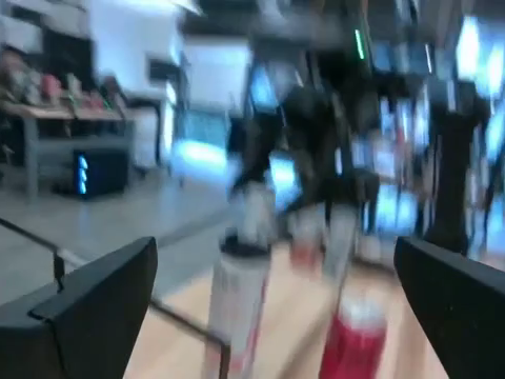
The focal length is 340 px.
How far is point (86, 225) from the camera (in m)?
2.640
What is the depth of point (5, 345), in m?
0.048
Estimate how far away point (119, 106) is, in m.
3.227
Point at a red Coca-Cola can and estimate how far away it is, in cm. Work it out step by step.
Location: (358, 333)
Edges: (329, 336), (382, 348)
Size in pixels = √((382 − 329)² + (348 − 336)²) = 54 px
Actual size ≈ 6.0 cm
Distance = focal length × actual size / size in pixels = 340 × 6.0 / 54 = 37.8 cm
